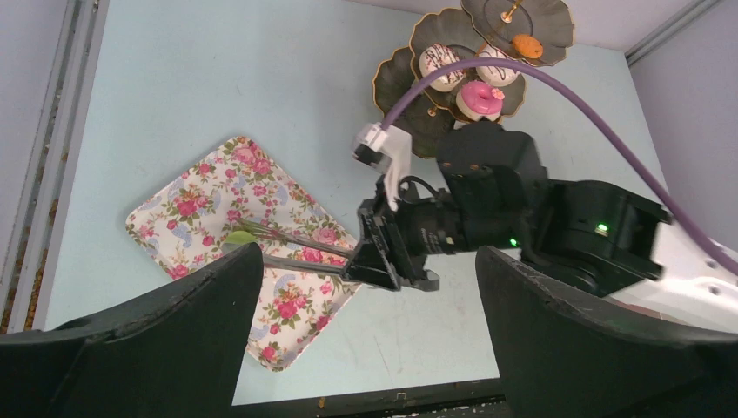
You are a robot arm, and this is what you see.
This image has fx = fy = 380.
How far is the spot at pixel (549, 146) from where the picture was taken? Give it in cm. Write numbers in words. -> seventy-five centimetres
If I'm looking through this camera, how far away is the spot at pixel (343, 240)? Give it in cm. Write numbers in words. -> fifty-eight centimetres
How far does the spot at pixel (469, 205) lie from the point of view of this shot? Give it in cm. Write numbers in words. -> thirty centimetres
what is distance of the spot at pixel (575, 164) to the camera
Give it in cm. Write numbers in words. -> seventy-six centimetres
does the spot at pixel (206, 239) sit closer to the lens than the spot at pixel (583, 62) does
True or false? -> true
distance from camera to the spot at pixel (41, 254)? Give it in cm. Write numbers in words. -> forty-eight centimetres
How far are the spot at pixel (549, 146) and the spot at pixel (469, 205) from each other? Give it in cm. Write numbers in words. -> fifty-five centimetres
